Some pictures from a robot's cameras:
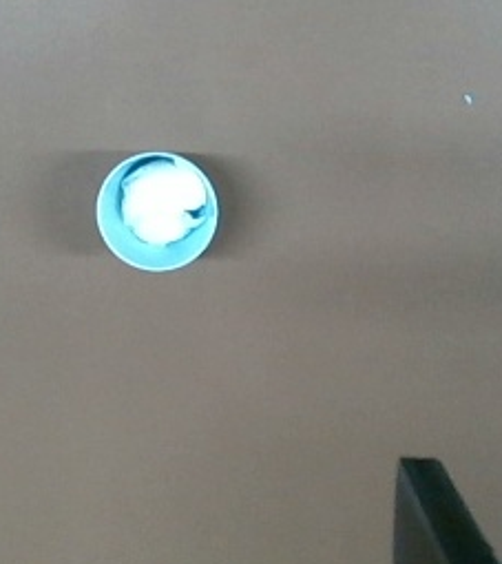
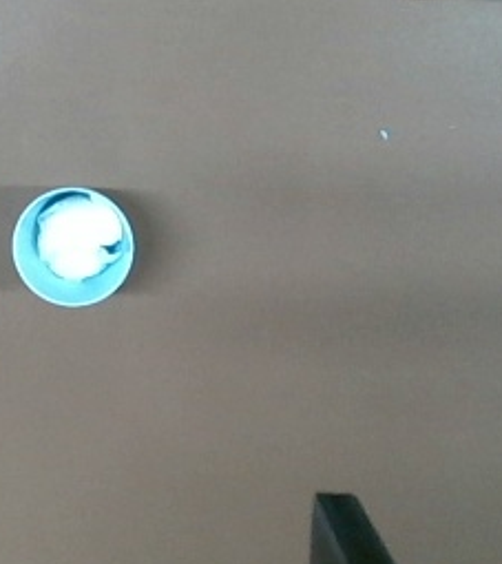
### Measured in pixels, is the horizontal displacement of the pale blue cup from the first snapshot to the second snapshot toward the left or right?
left

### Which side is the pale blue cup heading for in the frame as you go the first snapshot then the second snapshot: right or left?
left

